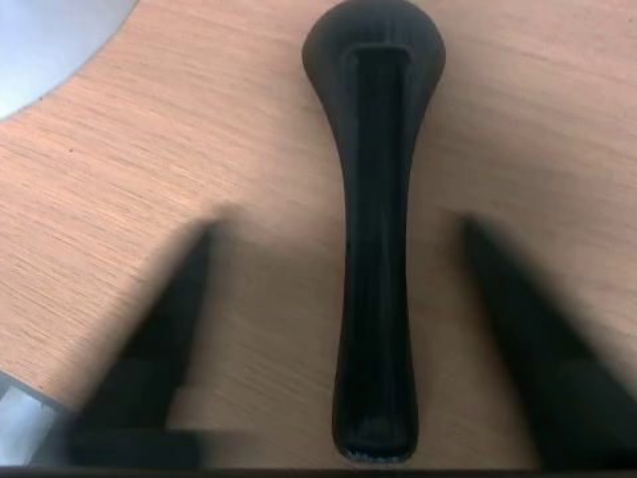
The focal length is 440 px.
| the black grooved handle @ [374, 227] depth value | 4.4 inches |
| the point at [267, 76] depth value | 6.2 inches |
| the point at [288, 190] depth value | 5.9 inches |
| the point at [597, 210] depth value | 5.6 inches |
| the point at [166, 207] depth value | 6.0 inches |
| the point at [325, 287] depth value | 5.6 inches |
